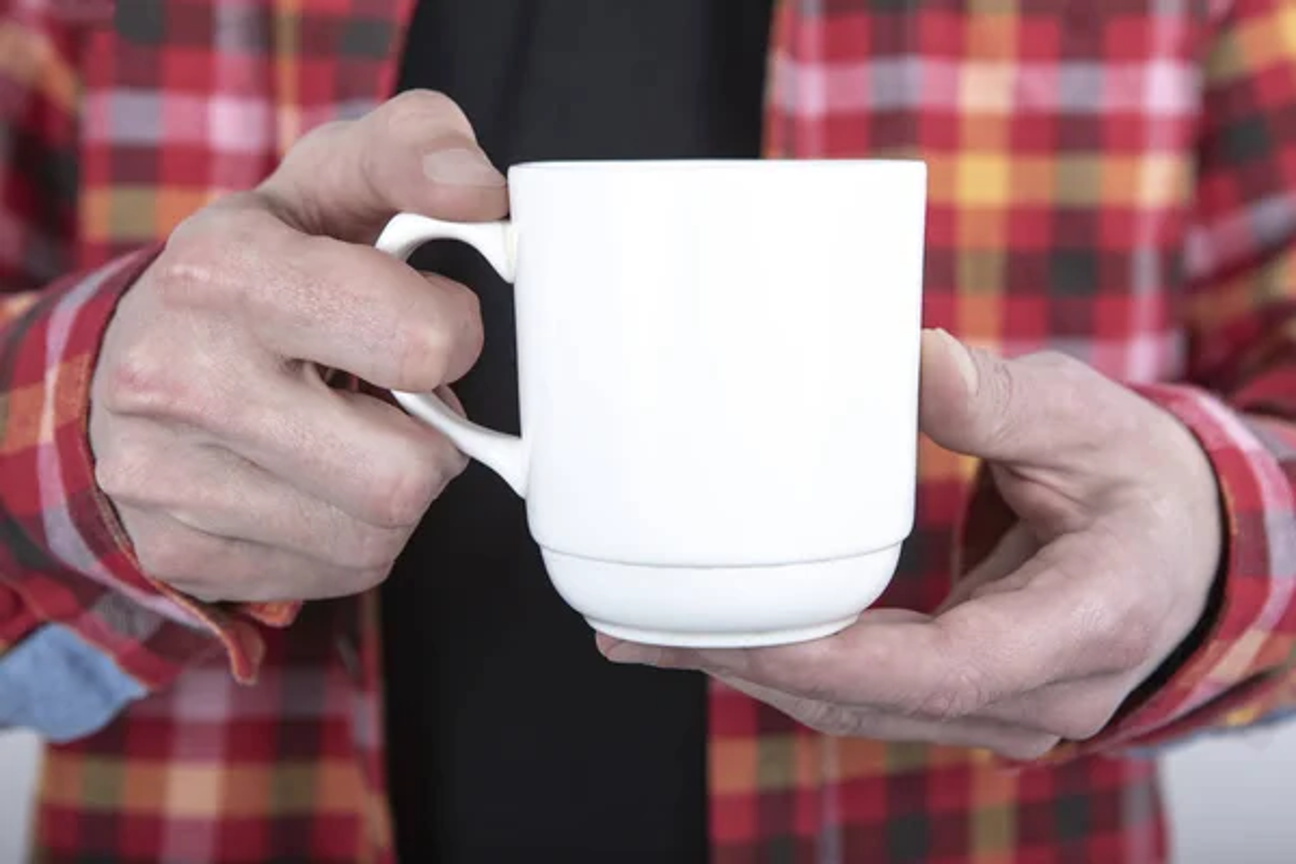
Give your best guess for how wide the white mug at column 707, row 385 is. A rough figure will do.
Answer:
0.10 meters.
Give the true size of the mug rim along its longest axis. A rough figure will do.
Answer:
0.08 meters.
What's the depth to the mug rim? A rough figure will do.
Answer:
0.40 meters.
